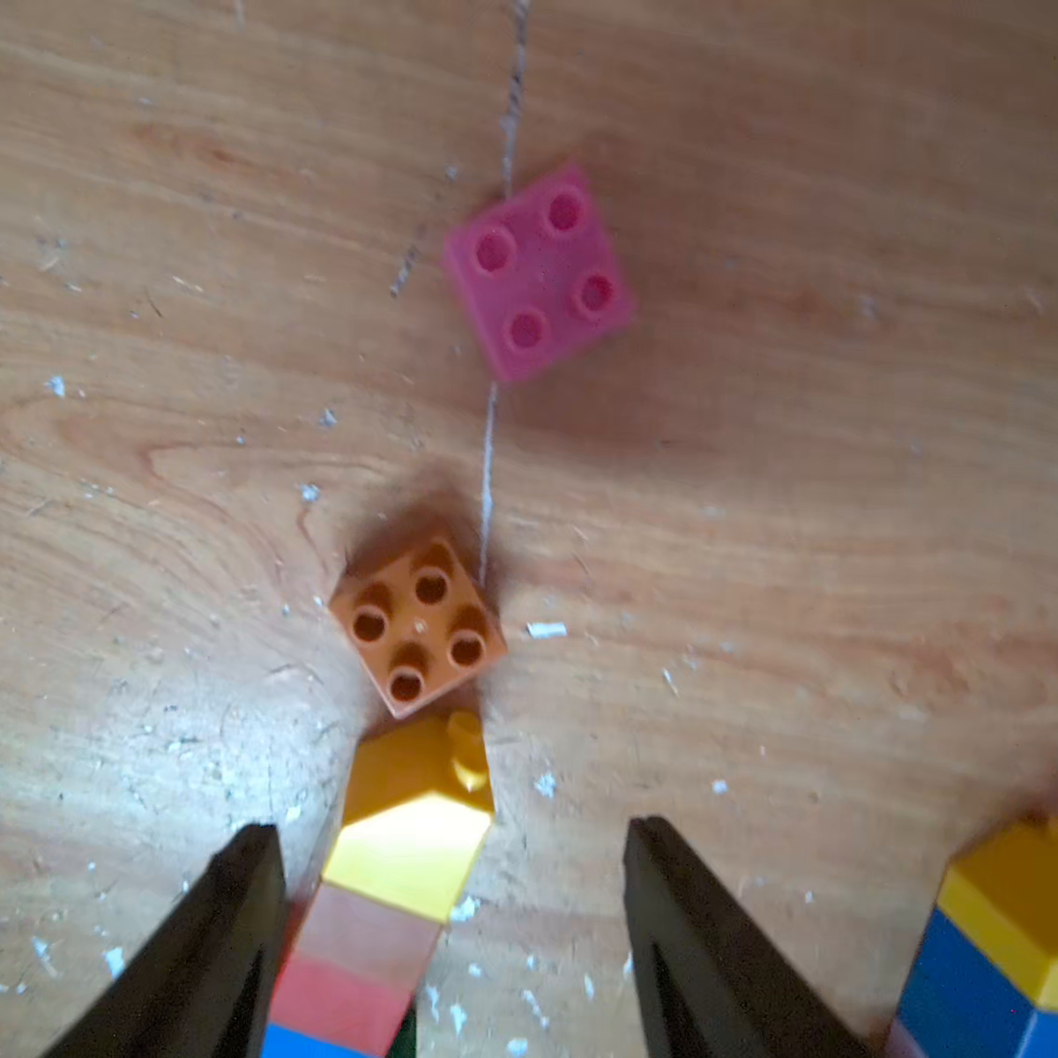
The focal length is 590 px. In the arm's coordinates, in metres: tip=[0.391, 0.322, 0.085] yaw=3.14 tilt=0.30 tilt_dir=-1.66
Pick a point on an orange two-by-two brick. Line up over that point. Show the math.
Orange two-by-two brick: pixel (416, 629)
Where the gripper would land: (450, 669)
Error right in the picture ≈ -0.008 m
Error up in the picture ≈ 0.018 m
Picture right, in the arm's axes = (cos(yaw), sin(yaw)) = (cos(3.14), sin(3.14)) = (-1.000, 0.002)
Picture up, in the arm's axes = (-sin(yaw), cos(yaw)) = (-0.002, -1.000)
Move = error right * picture right + error up * picture up = -0.008 * (-1.000, 0.002) + 0.018 * (-0.002, -1.000) = (0.008, -0.018) m
Target = tip + move = (0.391, 0.322) + (0.008, -0.018) = (0.399, 0.304) m
Length of the move = sqrt(0.008^2 + (-0.018)^2) = 0.01970 m
Already lined up (within 0.02 m)? 0.01970 < 0.02, so yes
